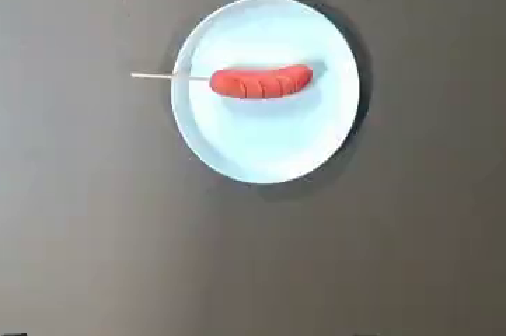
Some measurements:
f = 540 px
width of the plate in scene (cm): 18.6
